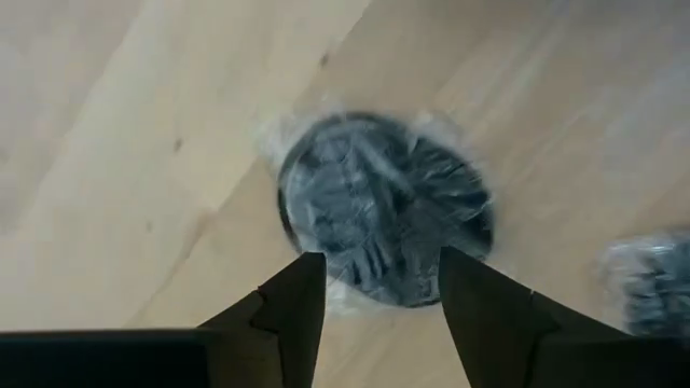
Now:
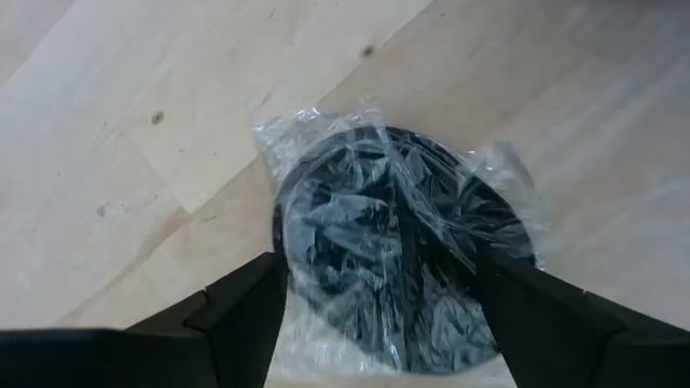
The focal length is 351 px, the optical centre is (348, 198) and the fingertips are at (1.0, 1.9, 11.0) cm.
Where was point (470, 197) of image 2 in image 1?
[421, 153]
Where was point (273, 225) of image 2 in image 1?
[279, 206]
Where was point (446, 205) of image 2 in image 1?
[405, 163]
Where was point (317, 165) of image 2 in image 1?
[302, 152]
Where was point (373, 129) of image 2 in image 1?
[337, 119]
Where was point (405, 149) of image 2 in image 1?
[364, 128]
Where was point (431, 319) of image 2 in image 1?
[410, 255]
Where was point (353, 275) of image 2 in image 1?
[341, 229]
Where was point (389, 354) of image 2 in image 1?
[382, 291]
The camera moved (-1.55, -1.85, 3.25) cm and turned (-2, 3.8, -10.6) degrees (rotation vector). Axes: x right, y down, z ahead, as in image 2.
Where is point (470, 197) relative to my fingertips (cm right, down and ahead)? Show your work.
Same point in image 1: (421, 153)
Lens distortion: small
Without the rotation = (421, 153) rotated by (2, -3.8, 10.6) degrees = (405, 153)
Disparity in x = 405 - 470 = -65 px
Pixels from centre = 405 - 348 = 57 px
Depth = (focal length × move right - pixels from centre × move ahead) / disparity = (351 × (-1.55) - 57 × 3.25) / (-65) = (-544.05 - 185.25) / (-65) = -729.3 / (-65) = 11.2 cm
Right of the camera = (x - centre x) × depth / focal length = (470 - 348) × 11.2 / 351 = 3.9 cm
Down from the camera = (y - centre y) × depth / focal length = (197 - 198) × 11.2 / 351 = 0.0 cm
From the fingertips = (right, down, depth) - fingertips = (3.9, 0.0, 11.2) - (1.0, 1.9, 11.0) = (2.9, -1.9, 0.2) cm
Is that point where the fingertips would close? maybe
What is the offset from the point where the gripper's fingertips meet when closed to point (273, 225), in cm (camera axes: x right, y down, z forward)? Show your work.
Same point in image 1: (279, 206)
Lens distortion: small
Without the rotation = (279, 206) rotated by (2, -3.8, 10.6) degrees = (255, 179)
Disparity in y = 179 - 225 = -46 px
Pixels from centre = 179 - 198 = -19 px
Depth = (focal length × move down - pixels from centre × move ahead) / disparity = (351 × (-1.85) - (-19) × 3.25) / (-46) = (-649.35 - (-61.75)) / (-46) = -587.6 / (-46) = 12.8 cm
Right of the camera = (x - centre x) × depth / focal length = (273 - 348) × 12.8 / 351 = -2.7 cm
Down from the camera = (y - centre y) × depth / focal length = (225 - 198) × 12.8 / 351 = 1.0 cm
From the fingertips = (right, down, depth) - fingertips = (-2.7, 1.0, 12.8) - (1.0, 1.9, 11.0) = (-3.7, -0.9, 1.8) cm
Is that point where the fingertips would close? no
